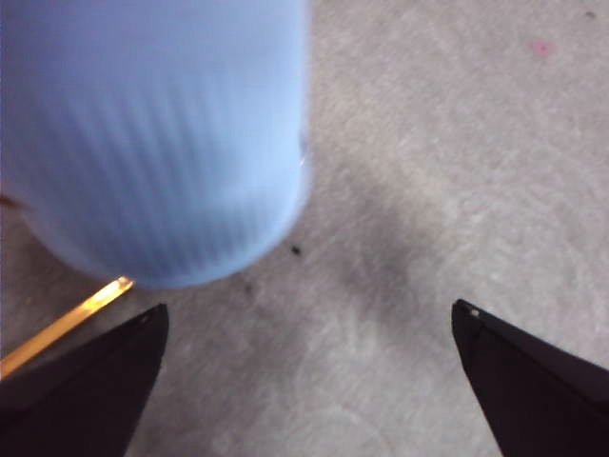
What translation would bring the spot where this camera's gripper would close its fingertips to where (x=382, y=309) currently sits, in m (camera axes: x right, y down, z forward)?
(0.028, 0.005, 0.039)

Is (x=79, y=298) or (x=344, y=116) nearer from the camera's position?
(x=79, y=298)

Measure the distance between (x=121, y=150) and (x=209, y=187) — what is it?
0.77 inches

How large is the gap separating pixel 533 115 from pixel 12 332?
0.760 feet

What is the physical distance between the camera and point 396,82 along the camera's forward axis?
19.7 cm

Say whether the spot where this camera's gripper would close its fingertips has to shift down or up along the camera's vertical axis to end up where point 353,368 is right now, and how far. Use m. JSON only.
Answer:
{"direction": "down", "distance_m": 0.026}

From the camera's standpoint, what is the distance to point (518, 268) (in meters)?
0.182

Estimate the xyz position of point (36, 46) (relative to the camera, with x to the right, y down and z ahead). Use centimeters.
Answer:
(-4.0, -2.7, 6.3)

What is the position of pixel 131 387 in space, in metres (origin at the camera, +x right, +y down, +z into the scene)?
(-0.045, 0.039, 0.109)

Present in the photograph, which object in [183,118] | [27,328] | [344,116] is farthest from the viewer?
[344,116]

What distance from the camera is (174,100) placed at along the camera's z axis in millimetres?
74

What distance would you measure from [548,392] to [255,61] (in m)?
0.088

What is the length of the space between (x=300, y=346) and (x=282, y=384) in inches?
0.59

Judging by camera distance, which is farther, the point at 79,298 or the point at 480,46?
the point at 480,46

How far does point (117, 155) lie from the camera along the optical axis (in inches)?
3.10

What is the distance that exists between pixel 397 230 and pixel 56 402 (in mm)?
133

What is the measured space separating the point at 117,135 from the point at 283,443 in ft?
0.412

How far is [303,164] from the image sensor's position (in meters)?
0.183

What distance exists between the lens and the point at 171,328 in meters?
0.161

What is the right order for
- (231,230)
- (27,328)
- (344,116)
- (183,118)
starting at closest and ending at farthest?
(183,118)
(231,230)
(27,328)
(344,116)

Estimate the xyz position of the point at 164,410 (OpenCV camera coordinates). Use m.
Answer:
(-0.052, 0.065, 0.154)

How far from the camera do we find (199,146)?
0.273 ft

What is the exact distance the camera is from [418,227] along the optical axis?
0.182 metres

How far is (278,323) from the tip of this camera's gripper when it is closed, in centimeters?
3.7

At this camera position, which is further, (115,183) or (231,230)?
(231,230)

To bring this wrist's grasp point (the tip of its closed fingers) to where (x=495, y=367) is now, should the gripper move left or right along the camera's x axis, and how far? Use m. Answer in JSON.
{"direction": "right", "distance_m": 0.046}

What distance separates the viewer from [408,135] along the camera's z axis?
0.628 feet
